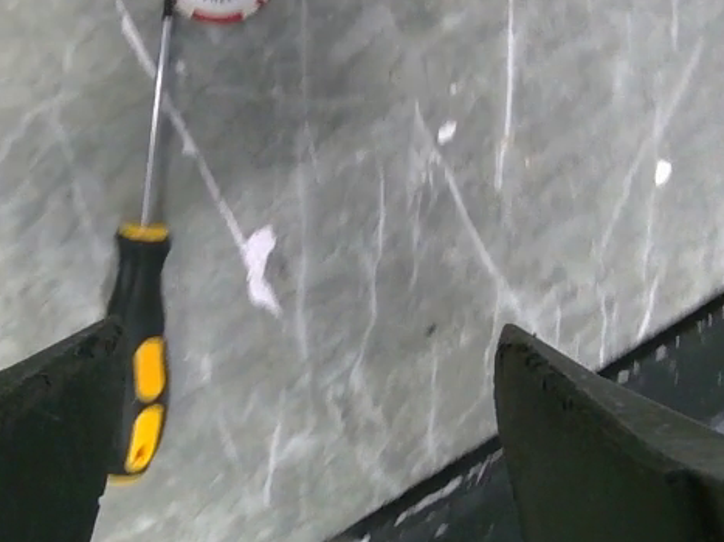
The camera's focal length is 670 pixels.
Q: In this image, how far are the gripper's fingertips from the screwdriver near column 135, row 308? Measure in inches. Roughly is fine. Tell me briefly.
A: roughly 3 inches
